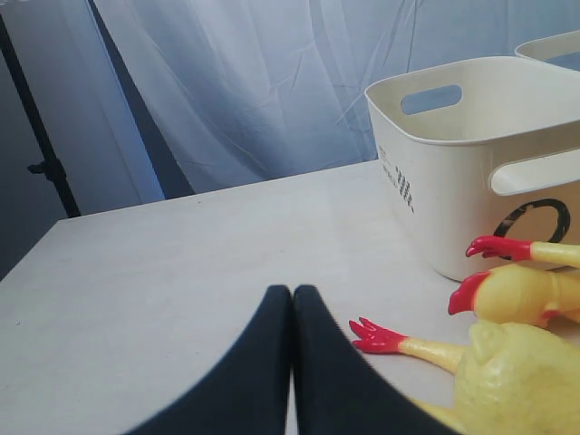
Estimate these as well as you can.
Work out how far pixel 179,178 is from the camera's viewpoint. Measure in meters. 1.04 meters
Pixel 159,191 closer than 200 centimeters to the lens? yes
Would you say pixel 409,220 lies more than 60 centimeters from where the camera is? no
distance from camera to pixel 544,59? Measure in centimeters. 58 centimeters
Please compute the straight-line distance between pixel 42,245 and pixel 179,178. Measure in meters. 0.40 meters
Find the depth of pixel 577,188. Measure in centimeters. 36 centimeters
